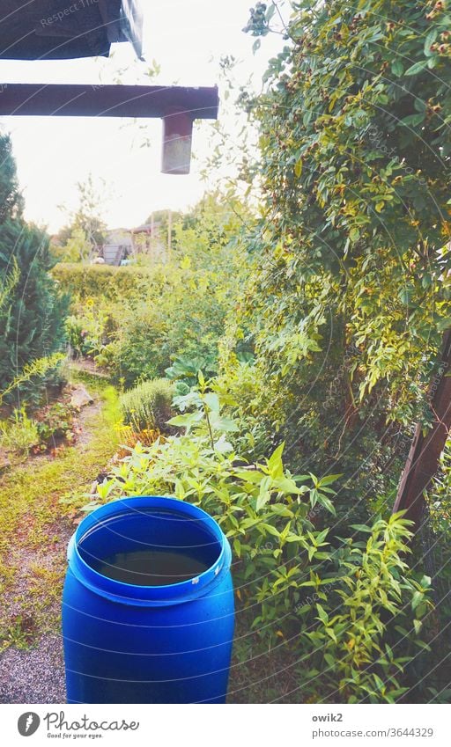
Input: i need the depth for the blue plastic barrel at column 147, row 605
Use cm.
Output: Roughly 159.5cm
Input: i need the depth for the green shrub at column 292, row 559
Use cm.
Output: Roughly 220.0cm
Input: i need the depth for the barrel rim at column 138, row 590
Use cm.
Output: Roughly 160.0cm
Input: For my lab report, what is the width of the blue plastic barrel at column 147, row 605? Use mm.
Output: Roughly 544mm
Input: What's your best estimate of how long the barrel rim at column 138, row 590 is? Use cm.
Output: Roughly 50.0cm
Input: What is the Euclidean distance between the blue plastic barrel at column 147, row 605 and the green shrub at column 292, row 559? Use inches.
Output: Roughly 31.2in
